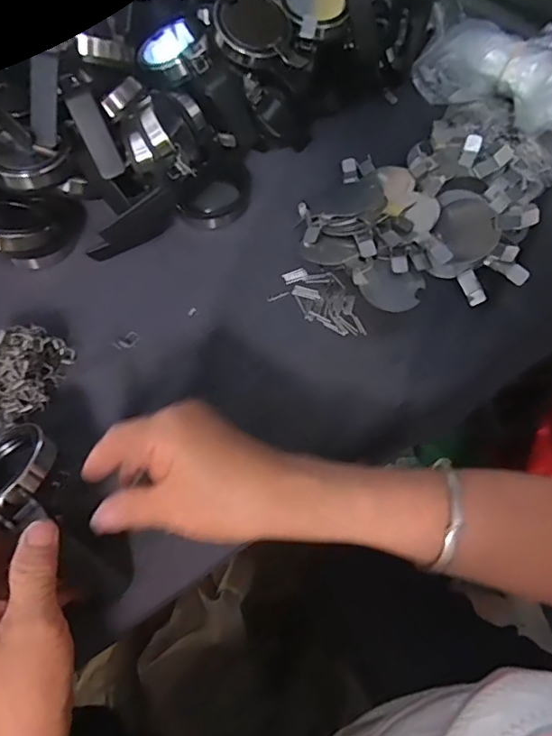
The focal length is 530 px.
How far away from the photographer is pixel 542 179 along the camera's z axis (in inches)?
20.32

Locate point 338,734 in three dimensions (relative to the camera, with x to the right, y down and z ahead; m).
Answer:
(0.044, 0.256, 0.370)

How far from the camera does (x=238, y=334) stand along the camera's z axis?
43.1cm

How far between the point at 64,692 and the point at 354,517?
16.8 cm

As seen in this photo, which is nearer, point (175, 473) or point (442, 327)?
point (175, 473)

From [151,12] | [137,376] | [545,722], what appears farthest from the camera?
[151,12]

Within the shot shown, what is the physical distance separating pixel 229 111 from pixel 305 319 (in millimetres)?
210

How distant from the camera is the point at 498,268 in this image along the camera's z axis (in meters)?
0.445

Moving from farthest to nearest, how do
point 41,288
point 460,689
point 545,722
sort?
1. point 41,288
2. point 460,689
3. point 545,722

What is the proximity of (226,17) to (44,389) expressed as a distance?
0.359 meters

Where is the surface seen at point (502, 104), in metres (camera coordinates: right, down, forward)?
(0.239, -0.278, 0.563)

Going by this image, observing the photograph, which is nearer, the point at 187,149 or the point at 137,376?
the point at 137,376

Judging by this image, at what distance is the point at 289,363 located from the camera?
419 mm

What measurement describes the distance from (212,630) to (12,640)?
0.279 m

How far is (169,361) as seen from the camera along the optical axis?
41.8 cm

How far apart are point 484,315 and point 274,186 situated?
24.0 cm

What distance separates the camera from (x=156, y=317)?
44.2 cm

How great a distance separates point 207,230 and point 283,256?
0.283ft

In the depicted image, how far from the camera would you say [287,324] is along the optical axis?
435mm

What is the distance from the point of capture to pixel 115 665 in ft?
1.750

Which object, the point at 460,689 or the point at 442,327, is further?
the point at 442,327

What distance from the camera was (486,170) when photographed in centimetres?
47.2

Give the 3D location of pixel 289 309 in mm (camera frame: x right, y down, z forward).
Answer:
(12, -48, 442)
